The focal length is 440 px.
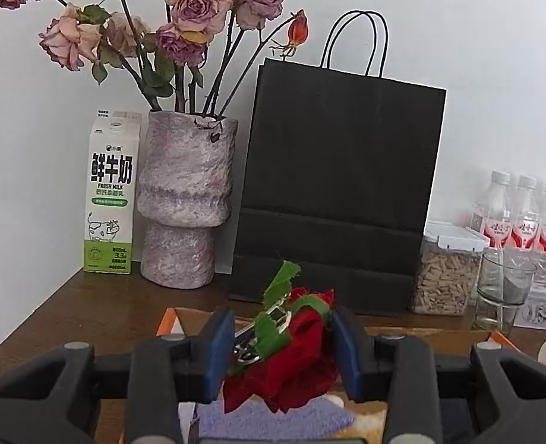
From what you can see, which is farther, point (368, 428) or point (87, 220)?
point (87, 220)

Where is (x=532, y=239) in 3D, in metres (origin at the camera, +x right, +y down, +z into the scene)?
(0.446, 0.033, 0.672)

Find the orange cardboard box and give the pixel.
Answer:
[175,322]

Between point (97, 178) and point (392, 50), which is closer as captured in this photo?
point (97, 178)

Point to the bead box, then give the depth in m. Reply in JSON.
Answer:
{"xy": [445, 280], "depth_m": 0.620}

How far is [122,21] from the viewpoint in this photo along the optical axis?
1.768ft

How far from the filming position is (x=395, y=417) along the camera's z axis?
6.8 cm

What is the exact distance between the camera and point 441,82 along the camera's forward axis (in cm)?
66.1

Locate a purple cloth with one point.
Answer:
(276, 423)

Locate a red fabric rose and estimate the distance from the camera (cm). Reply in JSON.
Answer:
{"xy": [294, 364], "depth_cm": 13.3}

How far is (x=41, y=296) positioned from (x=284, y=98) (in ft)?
1.848

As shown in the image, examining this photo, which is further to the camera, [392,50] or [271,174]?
[392,50]

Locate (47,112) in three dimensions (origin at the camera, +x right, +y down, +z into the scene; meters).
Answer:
(-0.382, -0.183, 0.667)

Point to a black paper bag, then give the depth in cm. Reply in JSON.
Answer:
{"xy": [335, 191], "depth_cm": 58.9}

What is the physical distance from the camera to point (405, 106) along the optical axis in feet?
1.845

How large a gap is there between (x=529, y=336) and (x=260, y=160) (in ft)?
1.582

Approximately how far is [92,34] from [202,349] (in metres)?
0.461

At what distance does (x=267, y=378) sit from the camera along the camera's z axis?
0.435 feet

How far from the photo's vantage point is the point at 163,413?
0.069m

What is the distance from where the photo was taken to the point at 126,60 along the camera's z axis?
519mm

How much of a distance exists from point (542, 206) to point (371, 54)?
1.321 feet

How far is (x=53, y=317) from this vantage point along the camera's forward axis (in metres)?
0.469

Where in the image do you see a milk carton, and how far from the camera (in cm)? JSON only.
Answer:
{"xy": [113, 194], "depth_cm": 59.9}
